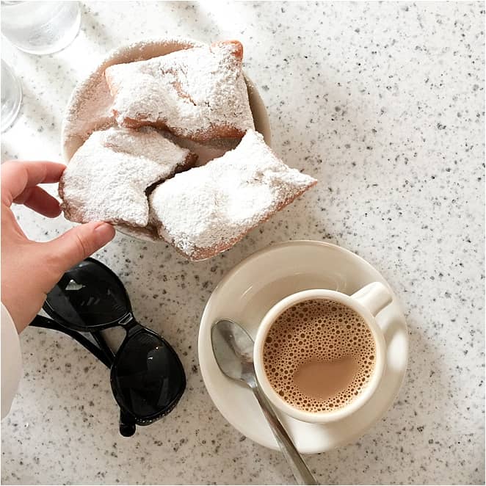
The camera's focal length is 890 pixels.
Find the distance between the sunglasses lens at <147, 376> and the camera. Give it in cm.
Roughly 65.2cm.
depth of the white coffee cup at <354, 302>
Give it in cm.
Maybe 59.6cm.
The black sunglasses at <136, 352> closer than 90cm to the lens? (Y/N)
Y.
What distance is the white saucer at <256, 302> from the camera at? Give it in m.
It's about 0.641m away.
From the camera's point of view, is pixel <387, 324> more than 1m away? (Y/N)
N.
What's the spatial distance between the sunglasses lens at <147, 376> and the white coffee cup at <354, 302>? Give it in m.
The distance is about 0.166m.
